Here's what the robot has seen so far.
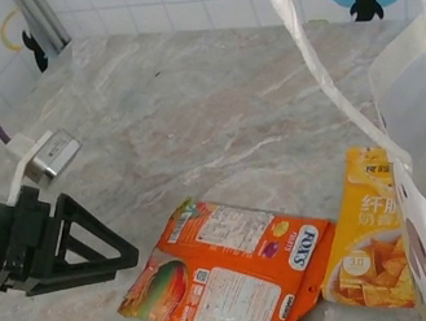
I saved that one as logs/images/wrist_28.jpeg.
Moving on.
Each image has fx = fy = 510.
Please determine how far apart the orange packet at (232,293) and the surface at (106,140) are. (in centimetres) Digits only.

33.0

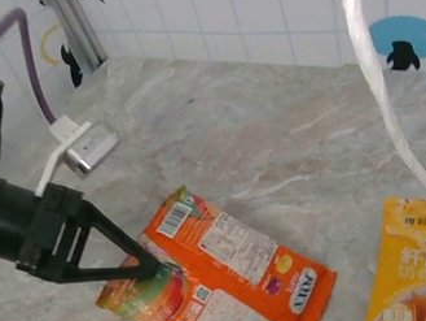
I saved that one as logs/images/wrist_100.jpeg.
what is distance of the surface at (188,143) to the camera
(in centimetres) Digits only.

66.7

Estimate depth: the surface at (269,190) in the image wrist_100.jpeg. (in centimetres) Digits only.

55.5

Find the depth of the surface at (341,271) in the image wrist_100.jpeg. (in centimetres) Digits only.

44.9

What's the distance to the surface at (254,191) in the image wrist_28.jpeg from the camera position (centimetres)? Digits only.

51.0

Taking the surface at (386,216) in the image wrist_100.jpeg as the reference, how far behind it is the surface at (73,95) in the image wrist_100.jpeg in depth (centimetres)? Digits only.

42.4

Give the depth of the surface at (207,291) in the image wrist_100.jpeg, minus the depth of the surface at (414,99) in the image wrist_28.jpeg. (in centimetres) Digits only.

22.2

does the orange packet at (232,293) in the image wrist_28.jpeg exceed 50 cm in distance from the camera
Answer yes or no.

no

